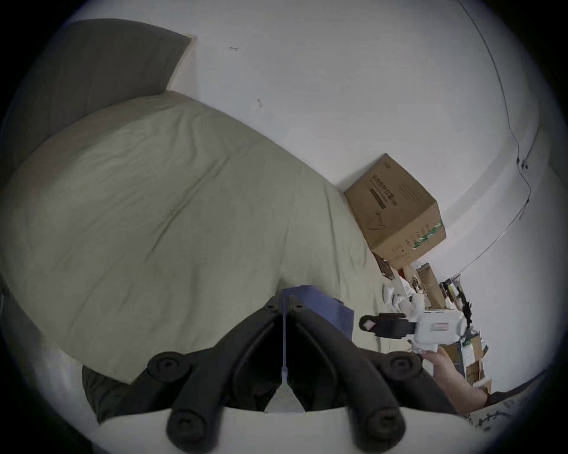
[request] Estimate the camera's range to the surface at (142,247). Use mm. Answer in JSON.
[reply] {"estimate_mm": 210}
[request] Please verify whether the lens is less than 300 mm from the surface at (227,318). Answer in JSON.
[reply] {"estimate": true}
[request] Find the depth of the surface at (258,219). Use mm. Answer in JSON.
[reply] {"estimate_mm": 438}
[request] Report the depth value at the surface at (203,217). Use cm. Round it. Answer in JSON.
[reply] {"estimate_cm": 33}
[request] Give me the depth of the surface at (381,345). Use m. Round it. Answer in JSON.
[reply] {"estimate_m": 0.43}
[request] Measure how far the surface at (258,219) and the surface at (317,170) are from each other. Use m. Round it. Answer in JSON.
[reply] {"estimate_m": 0.90}
